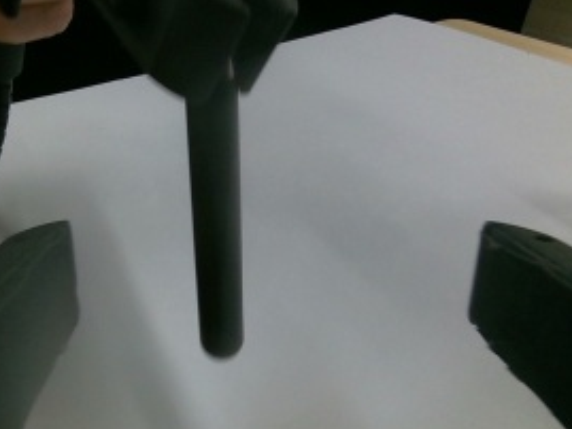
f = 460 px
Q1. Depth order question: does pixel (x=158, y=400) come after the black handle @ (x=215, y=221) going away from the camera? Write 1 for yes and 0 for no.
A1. 1

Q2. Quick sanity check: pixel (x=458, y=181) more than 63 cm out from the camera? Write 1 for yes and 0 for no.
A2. 0

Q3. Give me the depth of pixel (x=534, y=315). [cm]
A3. About 8.3 cm.

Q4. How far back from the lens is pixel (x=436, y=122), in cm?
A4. About 37.1 cm.

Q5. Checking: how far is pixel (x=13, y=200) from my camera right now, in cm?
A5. About 30.6 cm.

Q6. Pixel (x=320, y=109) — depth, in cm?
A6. About 39.8 cm.

